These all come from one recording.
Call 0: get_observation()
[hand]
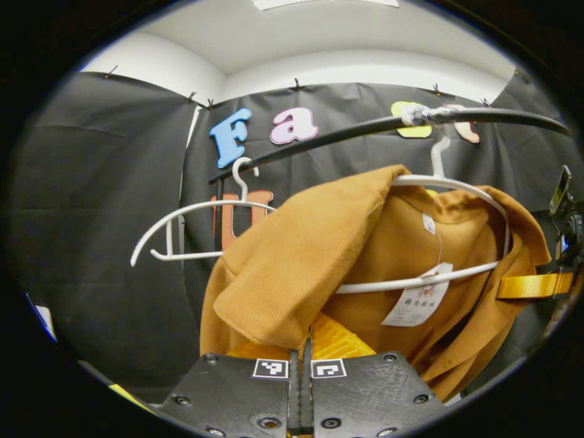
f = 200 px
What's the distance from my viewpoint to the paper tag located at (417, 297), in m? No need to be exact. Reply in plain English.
In this image, the depth of the paper tag located at (417, 297) is roughly 0.13 meters.
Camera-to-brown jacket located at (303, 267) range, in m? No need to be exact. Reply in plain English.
The brown jacket located at (303, 267) has a depth from the camera of 0.09 meters.
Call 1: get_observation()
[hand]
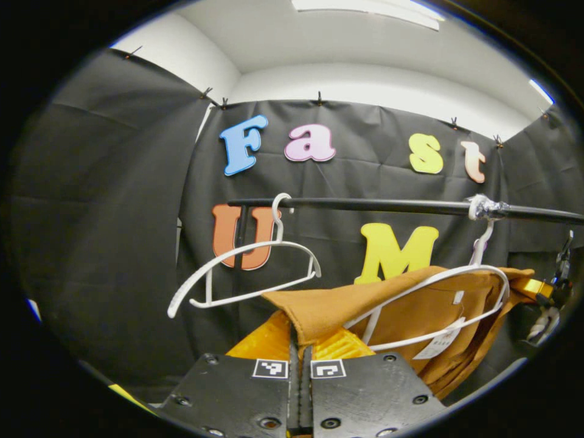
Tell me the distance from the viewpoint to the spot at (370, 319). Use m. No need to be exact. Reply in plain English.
The camera depth at the spot at (370, 319) is 0.13 meters.
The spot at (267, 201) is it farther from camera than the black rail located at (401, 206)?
Yes.
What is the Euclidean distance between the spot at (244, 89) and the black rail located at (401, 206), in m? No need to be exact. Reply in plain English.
The distance separating the spot at (244, 89) and the black rail located at (401, 206) is roughly 1.99 meters.
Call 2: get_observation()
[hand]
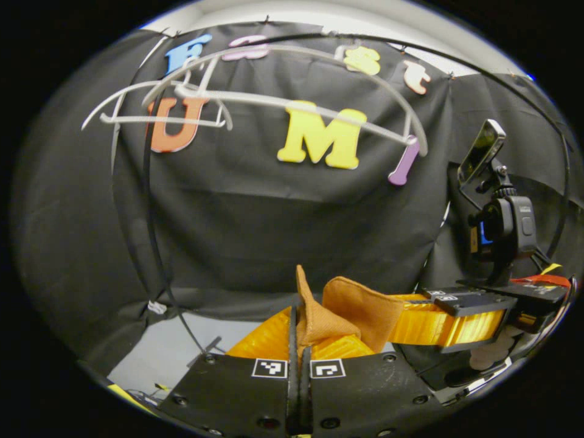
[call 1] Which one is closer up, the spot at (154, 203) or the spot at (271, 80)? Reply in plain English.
Looking at the spot at (154, 203) and the spot at (271, 80), the camera sits closer to the spot at (154, 203).
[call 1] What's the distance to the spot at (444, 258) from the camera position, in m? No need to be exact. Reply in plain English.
Along the camera's viewing axis, the spot at (444, 258) is 0.59 meters out.
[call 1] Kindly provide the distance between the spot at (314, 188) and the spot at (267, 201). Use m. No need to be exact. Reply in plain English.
The distance of the spot at (314, 188) from the spot at (267, 201) is about 0.43 meters.
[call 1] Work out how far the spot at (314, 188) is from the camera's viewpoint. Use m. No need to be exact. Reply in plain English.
From the lens, the spot at (314, 188) is about 0.72 meters away.
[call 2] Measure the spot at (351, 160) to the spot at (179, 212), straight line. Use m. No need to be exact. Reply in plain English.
The Euclidean distance from the spot at (351, 160) to the spot at (179, 212) measures 0.74 meters.
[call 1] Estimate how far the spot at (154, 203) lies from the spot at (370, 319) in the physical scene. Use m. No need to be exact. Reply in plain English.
distance from the spot at (370, 319) to the spot at (154, 203) is roughly 0.80 meters
